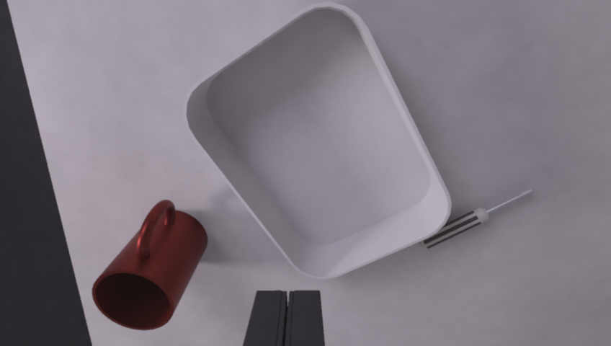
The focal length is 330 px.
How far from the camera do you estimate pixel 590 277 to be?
1.177ft

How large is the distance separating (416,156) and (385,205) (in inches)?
2.28

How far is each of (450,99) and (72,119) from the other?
0.346m

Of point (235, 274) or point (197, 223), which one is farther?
point (235, 274)

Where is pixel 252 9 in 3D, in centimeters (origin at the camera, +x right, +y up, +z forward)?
(-4.2, 13.0, 26.0)

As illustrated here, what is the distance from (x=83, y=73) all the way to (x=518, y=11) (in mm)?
364

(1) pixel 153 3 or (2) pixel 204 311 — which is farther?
(2) pixel 204 311

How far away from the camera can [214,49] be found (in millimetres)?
274

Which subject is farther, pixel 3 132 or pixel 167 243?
pixel 3 132

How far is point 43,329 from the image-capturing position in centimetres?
175.5

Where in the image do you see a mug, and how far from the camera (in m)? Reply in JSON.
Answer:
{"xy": [156, 264], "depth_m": 0.276}

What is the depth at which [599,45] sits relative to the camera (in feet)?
0.855

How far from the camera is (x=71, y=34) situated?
0.899 ft

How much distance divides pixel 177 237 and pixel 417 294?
27.3 centimetres

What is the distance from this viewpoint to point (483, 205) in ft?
1.071

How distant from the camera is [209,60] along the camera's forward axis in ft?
0.913

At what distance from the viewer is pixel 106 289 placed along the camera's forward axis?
290 millimetres

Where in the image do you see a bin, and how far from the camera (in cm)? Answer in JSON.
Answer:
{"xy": [319, 143], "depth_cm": 30.3}

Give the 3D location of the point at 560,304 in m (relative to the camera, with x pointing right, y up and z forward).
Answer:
(0.295, -0.152, 0.377)

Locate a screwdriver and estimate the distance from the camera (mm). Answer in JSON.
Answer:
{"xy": [467, 222], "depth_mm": 320}
